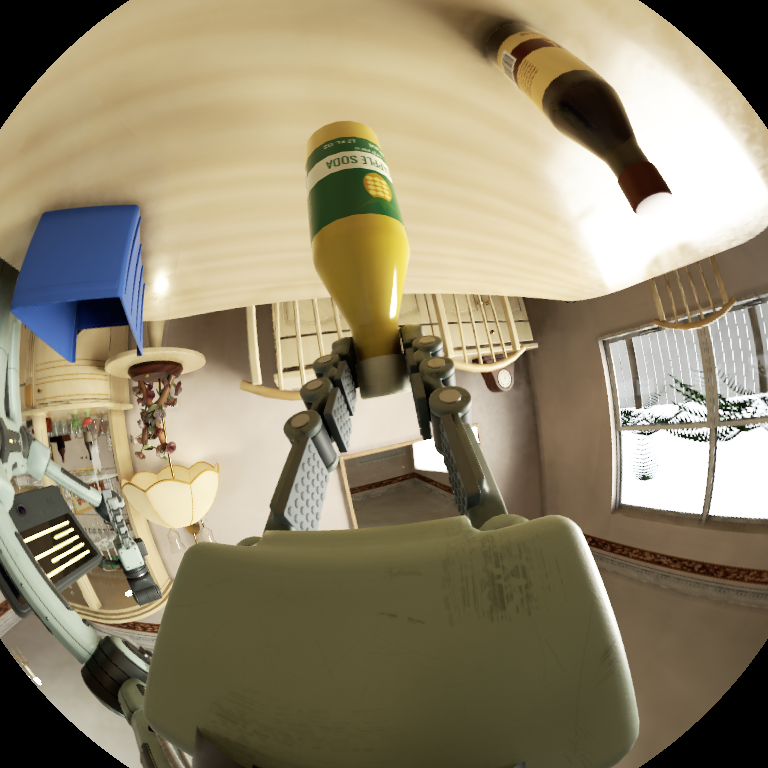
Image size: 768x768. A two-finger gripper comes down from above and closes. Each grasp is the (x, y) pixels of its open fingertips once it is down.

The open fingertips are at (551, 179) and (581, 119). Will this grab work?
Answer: No

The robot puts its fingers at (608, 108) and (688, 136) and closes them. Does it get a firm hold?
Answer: No

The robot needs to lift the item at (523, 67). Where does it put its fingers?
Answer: [[592, 174], [656, 137]]

